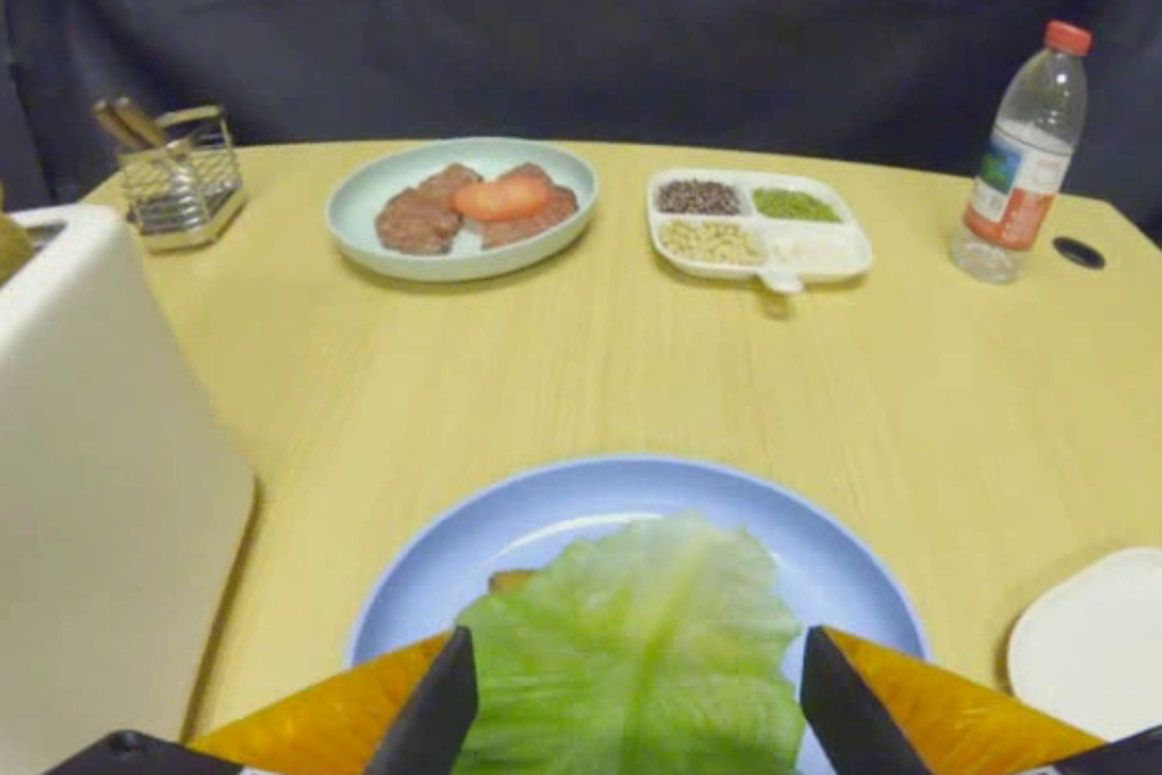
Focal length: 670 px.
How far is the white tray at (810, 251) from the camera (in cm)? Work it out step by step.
Real size ≈ 16.9 cm
Opposite edges: (648, 221), (869, 241)
Apparent size = √((869 − 648)² + (241 − 221)²) = 222 px
Depth = focal length × real size / apparent size = 670 × 16.9 / 222 = 51.0 cm
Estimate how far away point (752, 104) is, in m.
0.73
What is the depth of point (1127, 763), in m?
0.06
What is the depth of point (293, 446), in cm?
29.9
